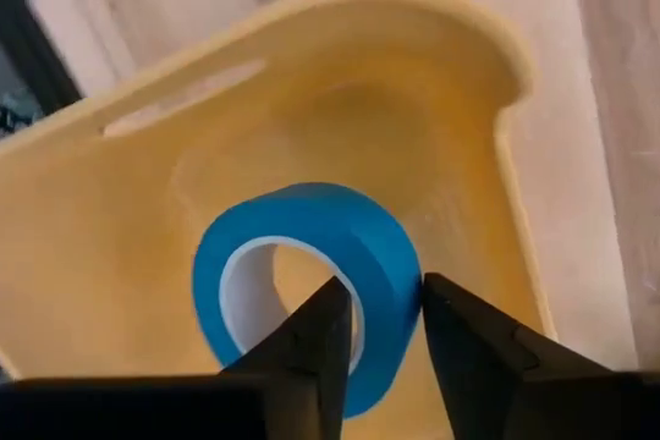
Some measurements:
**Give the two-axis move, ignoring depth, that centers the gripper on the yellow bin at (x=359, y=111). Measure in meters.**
left by 0.008 meters / up by 0.041 meters

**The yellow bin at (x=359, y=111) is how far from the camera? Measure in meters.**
about 0.155 meters

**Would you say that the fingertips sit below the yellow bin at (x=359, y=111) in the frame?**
yes

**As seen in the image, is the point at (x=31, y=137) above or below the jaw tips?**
above

